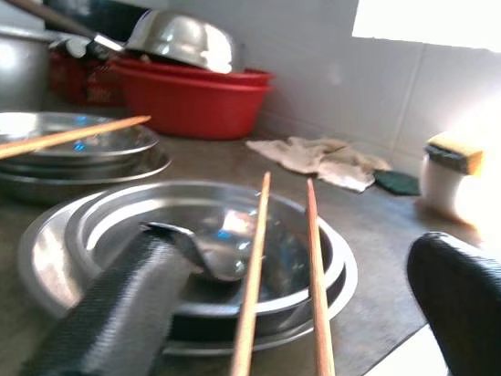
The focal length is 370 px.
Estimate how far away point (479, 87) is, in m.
0.489
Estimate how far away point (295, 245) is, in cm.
23.5
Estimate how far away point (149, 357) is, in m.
0.065
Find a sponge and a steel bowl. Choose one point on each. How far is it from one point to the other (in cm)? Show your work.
Sponge: pixel (457, 154), depth ~ 39.2 cm
Steel bowl: pixel (169, 34), depth ~ 58.7 cm
Offset in the image plane ~ 41.9 cm
Depth offset = 58.7 - 39.2 = 19.5 cm
Straight-line distance = sqrt(offset in the image plane**2 + depth offset**2) = sqrt(41.9**2 + 19.5**2) = 46.2 cm
